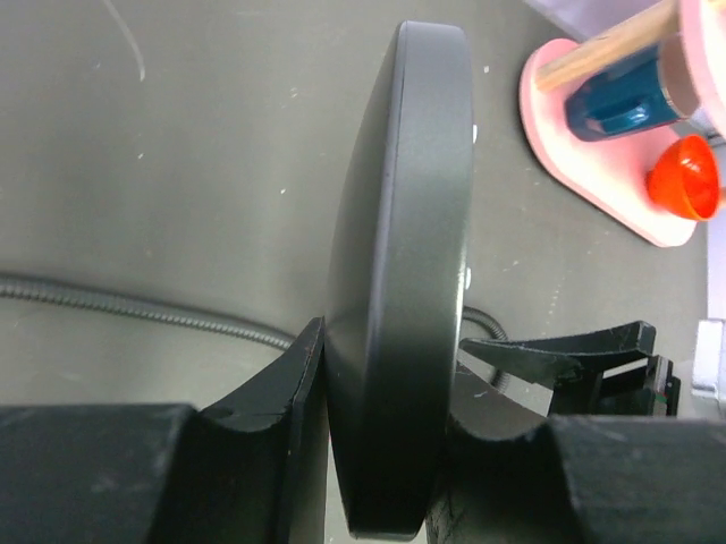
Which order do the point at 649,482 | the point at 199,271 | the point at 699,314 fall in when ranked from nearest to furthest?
the point at 649,482, the point at 199,271, the point at 699,314

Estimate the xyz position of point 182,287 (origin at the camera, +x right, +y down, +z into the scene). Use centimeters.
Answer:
(-13.2, 1.0, 31.3)

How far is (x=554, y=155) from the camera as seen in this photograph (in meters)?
0.504

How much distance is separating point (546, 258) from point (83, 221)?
462mm

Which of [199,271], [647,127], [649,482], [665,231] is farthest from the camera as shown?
[665,231]

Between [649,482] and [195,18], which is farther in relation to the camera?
[195,18]

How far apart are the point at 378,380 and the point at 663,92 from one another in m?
0.479

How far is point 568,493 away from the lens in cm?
3.4

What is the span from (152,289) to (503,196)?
14.44 inches

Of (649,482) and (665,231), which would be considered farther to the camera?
(665,231)

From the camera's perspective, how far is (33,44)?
0.277 m

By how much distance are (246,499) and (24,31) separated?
352 millimetres

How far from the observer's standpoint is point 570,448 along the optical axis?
0.034 metres

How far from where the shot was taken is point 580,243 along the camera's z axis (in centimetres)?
56.1

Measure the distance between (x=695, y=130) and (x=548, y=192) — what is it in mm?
420

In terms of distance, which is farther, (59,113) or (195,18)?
(195,18)

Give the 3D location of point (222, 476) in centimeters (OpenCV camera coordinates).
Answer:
(-1.4, 1.9, 4.2)

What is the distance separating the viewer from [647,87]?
42.2 centimetres

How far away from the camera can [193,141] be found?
1.063 feet

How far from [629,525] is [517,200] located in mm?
507

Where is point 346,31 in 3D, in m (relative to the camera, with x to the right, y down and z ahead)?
(-0.020, -0.220, 0.401)

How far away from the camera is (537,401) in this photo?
497mm

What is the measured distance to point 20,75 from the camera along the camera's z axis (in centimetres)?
27.3
